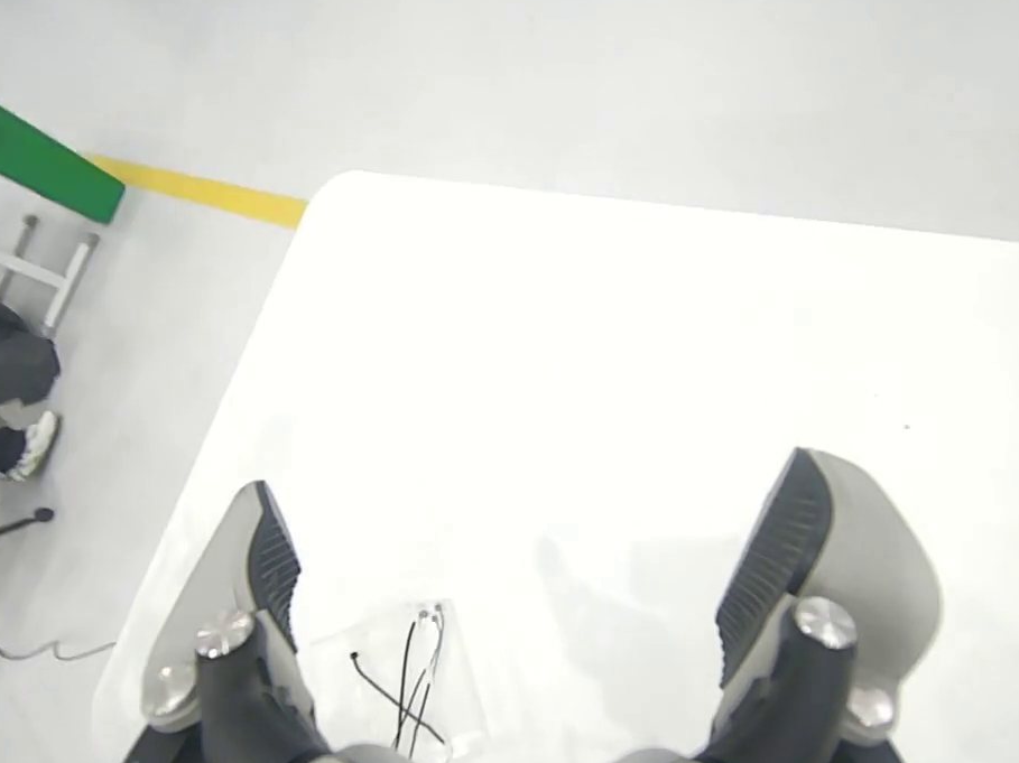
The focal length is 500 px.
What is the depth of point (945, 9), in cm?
90.3
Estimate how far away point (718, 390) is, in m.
0.285
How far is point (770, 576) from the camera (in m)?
0.087
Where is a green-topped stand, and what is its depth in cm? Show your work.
Pixel: (34, 160)
Edge pixels: (21, 186), (46, 133)
Size in the image = √((46 - 21)² + (186 - 133)²) = 59 px
Actual size ≈ 21.3 cm
Depth = focal length · actual size / size in the image = 500 · 21.3 / 59 = 180.5 cm
